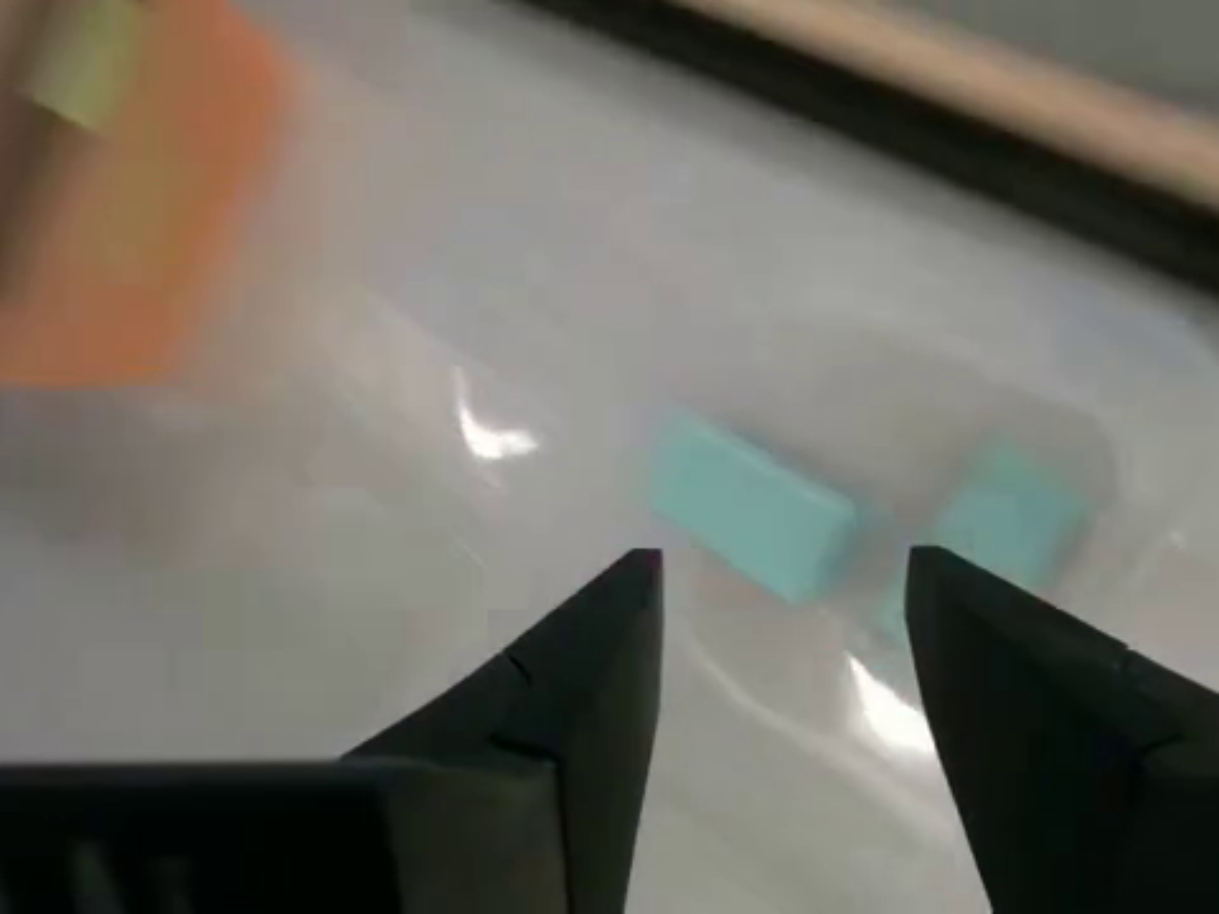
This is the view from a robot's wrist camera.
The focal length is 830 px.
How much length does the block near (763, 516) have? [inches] 2.5 in.
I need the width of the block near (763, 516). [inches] 1.3 in.
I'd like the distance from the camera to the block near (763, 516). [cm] 23.4 cm.
